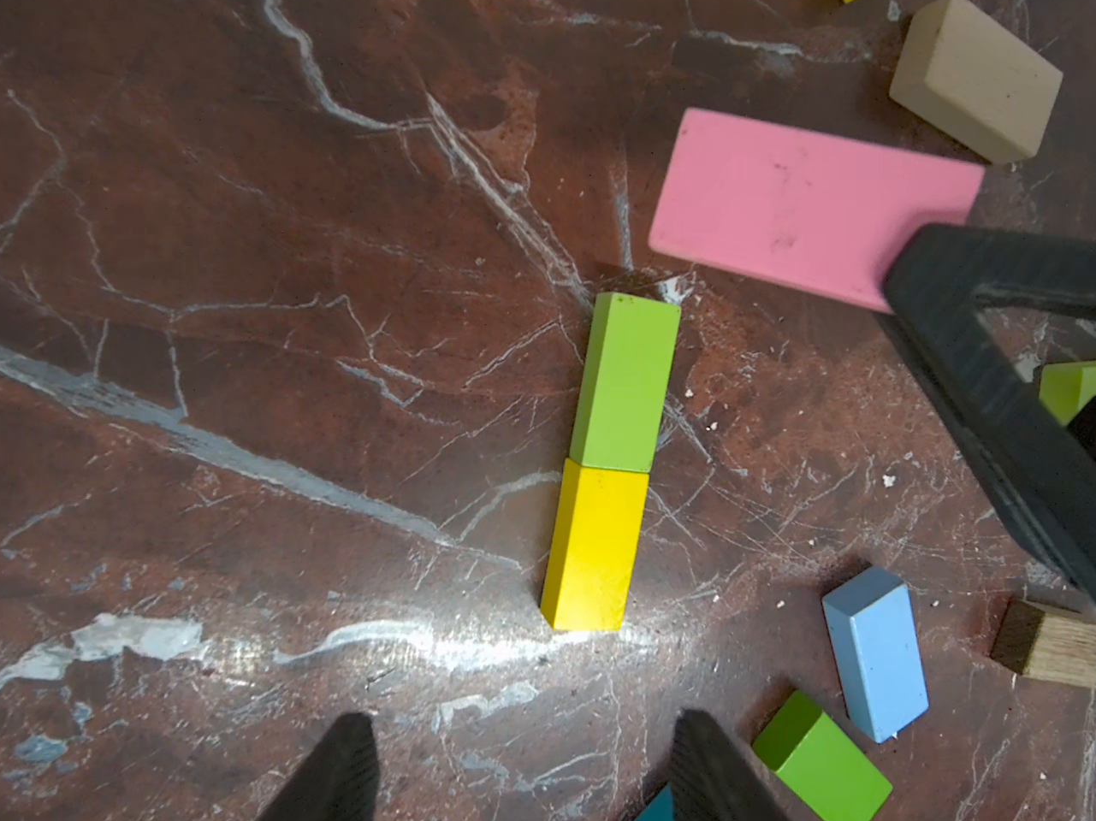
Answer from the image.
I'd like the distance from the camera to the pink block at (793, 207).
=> Approximately 12.3 cm
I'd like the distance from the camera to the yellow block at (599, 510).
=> Approximately 17.9 cm
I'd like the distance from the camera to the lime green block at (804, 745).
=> Approximately 22.0 cm
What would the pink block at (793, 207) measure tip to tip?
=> Approximately 5.1 cm
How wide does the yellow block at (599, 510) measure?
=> Approximately 2.7 cm
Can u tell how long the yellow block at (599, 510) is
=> Approximately 4.9 cm
